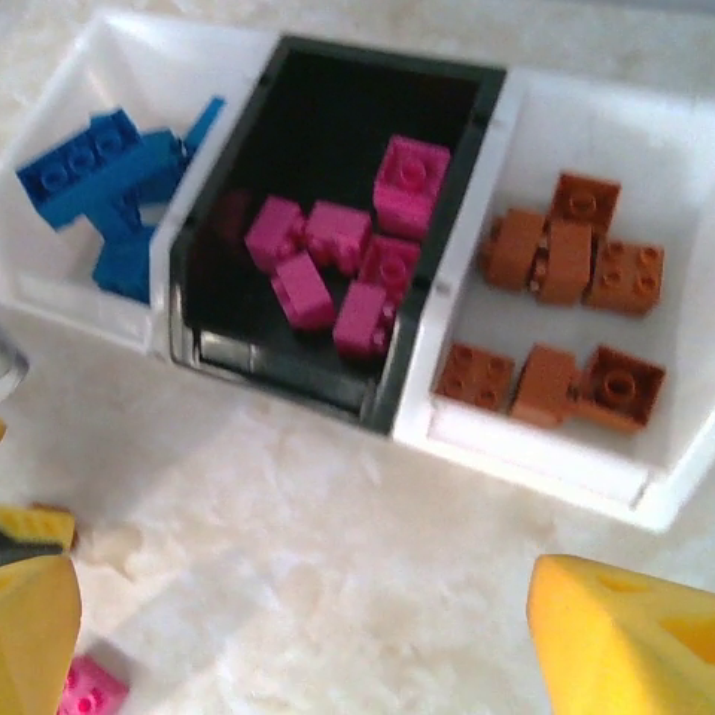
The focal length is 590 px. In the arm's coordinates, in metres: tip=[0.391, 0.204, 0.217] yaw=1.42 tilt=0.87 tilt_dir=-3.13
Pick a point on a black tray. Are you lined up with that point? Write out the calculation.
Black tray: at (271, 365)
Going straight down, the gripper lands at: (380, 604)
Gap right in the picture ≈ -0.044 m
Gap up in the picture ≈ 0.108 m
Picture right, in the arm's axes = (cos(yaw), sin(yaw)) = (cos(1.42), sin(1.42)) = (0.150, 0.989)
Picture up, in the arm's axes = (-sin(yaw), cos(yaw)) = (-0.989, 0.150)
Move = gap right × picture right + gap up × picture up = -0.044 × (0.150, 0.989) + 0.108 × (-0.989, 0.150) = (-0.113, -0.027) m
New position = tip + move = (0.391, 0.204) + (-0.113, -0.027) = (0.278, 0.177) m
Distance to move = √((-0.113)² + (-0.027)²) = 0.116 m
Lined up (within 0.02 m)? 0.116 ≥ 0.02, so no
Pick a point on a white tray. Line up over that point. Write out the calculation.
White tray: at (48, 283)
Going straight down, the gripper lands at: (380, 604)
Gap right in the picture ≈ -0.169 m
Gap up in the picture ≈ 0.163 m
Picture right, in the arm's axes = (cos(yaw), sin(yaw)) = (cos(1.42), sin(1.42)) = (0.150, 0.989)
Picture up, in the arm's axes = (-sin(yaw), cos(yaw)) = (-0.989, 0.150)
Move = gap right × picture right + gap up × picture up = -0.169 × (0.150, 0.989) + 0.163 × (-0.989, 0.150) = (-0.187, -0.143) m
New position = tip + move = (0.391, 0.204) + (-0.187, -0.143) = (0.204, 0.061) m
Distance to move = √((-0.187)² + (-0.143)²) = 0.235 m
Lined up before moving (within 0.02 m)? 0.235 ≥ 0.02, so no
